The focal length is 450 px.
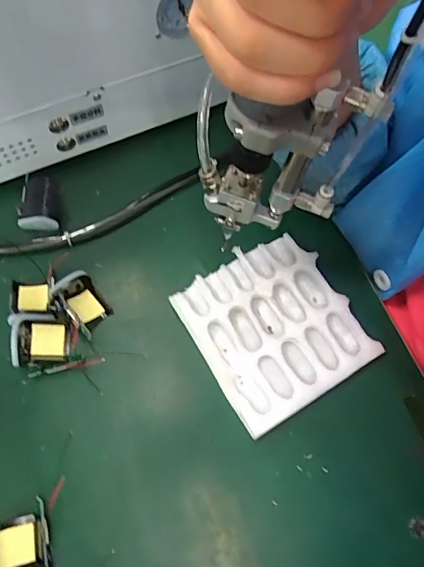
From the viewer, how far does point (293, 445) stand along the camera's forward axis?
0.352m

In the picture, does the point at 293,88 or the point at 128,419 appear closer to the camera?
the point at 293,88

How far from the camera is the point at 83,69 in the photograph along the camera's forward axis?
0.344 metres

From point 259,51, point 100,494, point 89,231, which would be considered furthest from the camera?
point 89,231

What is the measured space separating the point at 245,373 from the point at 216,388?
0.089ft

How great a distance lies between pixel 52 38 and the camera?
31.2 centimetres

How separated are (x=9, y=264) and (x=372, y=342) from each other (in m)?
0.319

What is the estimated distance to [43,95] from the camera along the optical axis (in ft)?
1.142

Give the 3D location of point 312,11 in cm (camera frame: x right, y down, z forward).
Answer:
(3.5, -9.4, 15.4)

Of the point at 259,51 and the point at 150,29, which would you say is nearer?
the point at 259,51

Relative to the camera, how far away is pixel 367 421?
366mm

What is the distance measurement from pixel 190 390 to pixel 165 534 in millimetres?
103

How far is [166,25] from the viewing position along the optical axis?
34.7 centimetres

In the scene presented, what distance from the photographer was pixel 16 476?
0.328 m

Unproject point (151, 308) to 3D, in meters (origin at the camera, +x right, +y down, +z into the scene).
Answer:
(-0.052, 0.022, 0.385)

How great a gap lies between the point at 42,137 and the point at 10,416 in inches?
9.14

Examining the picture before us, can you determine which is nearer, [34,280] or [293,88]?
[293,88]

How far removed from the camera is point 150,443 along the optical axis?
345 mm

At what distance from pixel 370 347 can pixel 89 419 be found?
0.230 meters

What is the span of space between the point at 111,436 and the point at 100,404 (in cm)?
2.5

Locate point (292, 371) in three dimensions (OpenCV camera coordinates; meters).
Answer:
(0.065, 0.072, 0.361)

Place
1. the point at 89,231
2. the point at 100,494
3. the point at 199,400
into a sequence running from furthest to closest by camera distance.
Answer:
1. the point at 89,231
2. the point at 199,400
3. the point at 100,494

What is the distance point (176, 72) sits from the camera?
386mm
